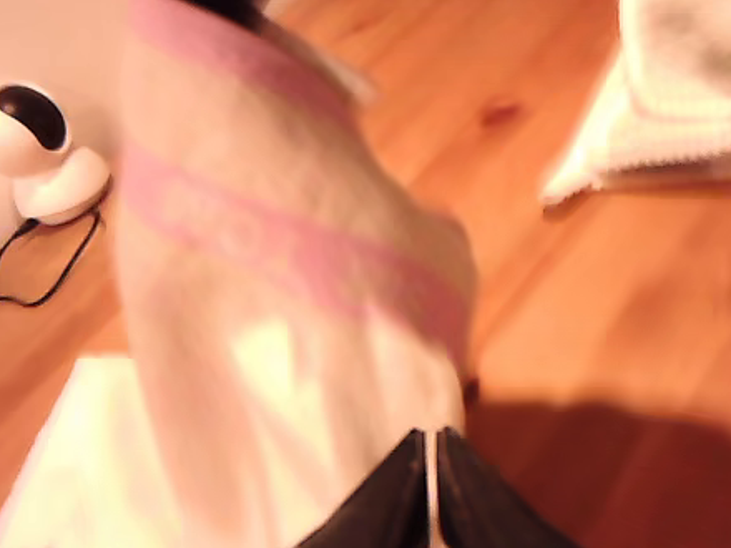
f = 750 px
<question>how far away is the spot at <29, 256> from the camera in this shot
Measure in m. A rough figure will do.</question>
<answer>0.65 m.</answer>
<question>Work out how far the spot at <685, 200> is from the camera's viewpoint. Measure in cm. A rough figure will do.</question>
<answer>38 cm.</answer>
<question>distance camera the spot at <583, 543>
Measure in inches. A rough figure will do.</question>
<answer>11 in.</answer>
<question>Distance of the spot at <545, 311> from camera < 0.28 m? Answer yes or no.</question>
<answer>No.</answer>
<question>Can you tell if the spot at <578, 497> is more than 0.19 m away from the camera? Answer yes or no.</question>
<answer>Yes.</answer>
